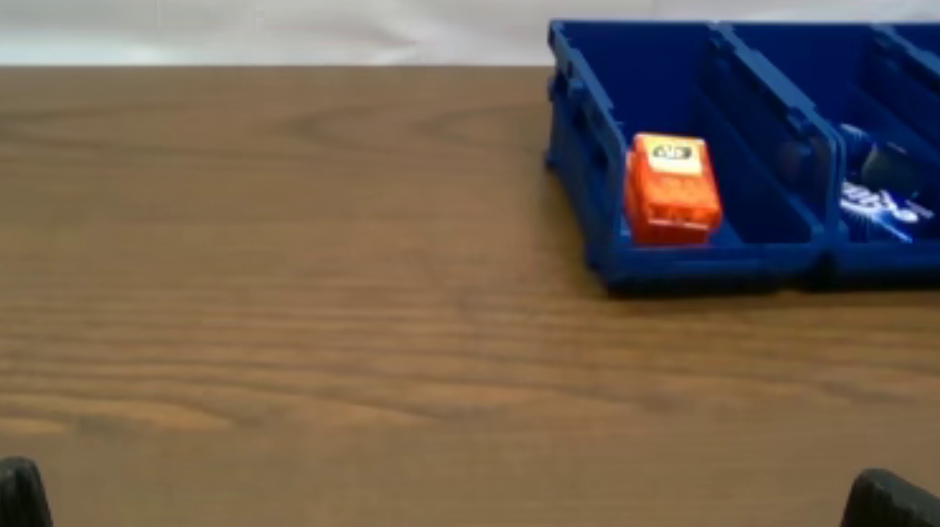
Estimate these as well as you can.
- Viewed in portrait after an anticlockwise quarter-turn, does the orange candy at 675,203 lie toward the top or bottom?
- top
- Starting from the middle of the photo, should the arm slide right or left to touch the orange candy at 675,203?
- right
